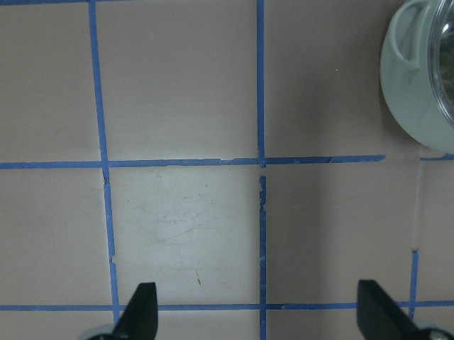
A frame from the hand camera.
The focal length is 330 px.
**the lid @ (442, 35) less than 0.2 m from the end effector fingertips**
no

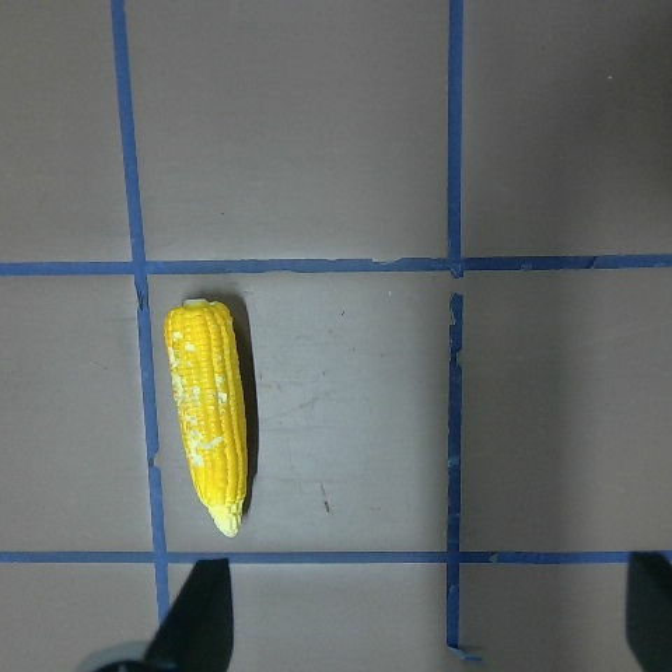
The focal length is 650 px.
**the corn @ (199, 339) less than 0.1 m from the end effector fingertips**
no

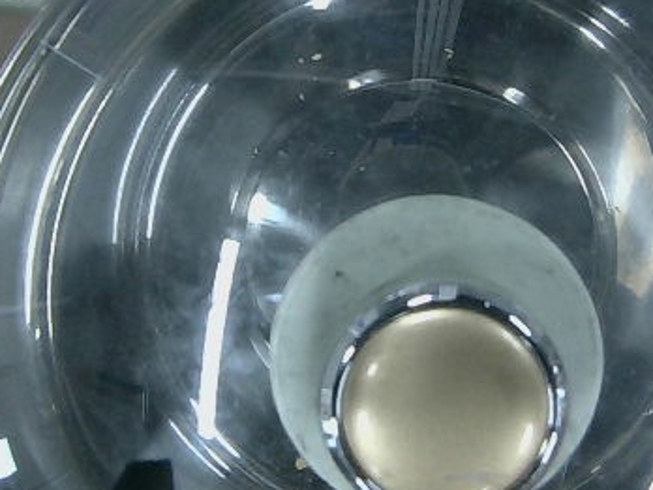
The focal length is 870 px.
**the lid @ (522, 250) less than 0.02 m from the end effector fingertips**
no

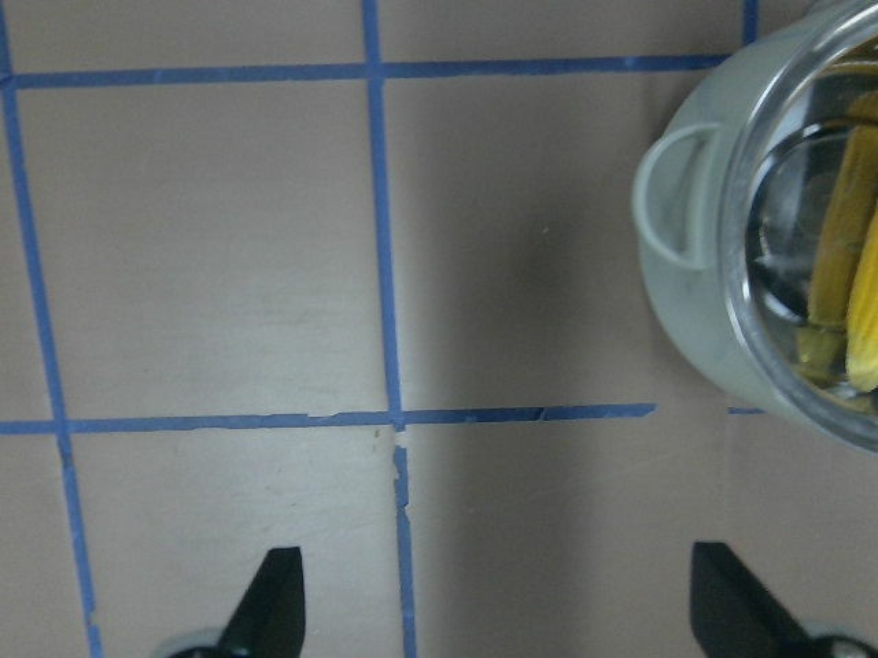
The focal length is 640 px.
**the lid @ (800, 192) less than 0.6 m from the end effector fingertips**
yes

